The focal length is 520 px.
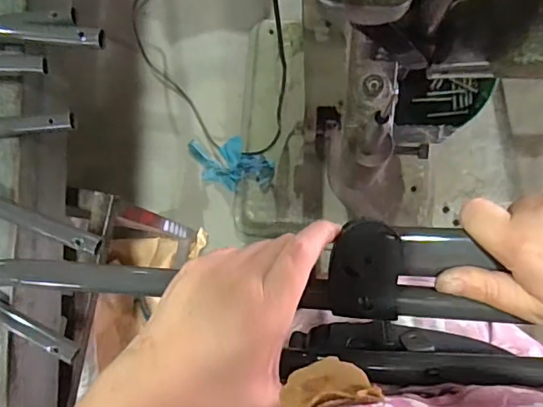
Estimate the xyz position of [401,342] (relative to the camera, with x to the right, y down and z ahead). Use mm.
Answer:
(85, 91, 336)

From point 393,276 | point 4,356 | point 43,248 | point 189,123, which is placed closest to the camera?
point 393,276

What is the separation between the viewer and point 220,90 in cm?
142.1

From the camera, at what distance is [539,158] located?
1.332 meters

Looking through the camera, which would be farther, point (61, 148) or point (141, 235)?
point (141, 235)

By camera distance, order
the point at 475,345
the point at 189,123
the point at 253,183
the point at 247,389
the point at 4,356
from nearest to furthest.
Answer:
the point at 247,389 → the point at 475,345 → the point at 4,356 → the point at 253,183 → the point at 189,123

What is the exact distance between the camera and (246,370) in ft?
0.865

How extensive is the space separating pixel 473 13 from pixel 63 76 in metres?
1.426

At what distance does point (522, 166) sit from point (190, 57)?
0.922 m

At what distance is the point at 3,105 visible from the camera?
532 mm

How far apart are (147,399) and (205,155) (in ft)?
3.782

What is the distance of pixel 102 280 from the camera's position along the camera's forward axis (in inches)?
18.17

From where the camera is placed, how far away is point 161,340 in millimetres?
276

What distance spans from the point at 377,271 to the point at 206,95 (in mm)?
1195

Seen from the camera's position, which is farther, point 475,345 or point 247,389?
point 475,345

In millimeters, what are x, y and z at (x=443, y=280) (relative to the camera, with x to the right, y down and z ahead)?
(96, 43, 291)

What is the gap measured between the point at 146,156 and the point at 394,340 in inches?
46.42

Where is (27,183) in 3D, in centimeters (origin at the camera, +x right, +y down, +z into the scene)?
(-25.4, -2.1, 53.8)

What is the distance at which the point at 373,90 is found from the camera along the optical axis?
0.441m

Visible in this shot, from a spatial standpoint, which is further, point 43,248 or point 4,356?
point 43,248

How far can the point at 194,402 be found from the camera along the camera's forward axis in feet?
0.854

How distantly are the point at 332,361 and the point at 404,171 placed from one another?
1.045m

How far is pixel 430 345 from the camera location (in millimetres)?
325
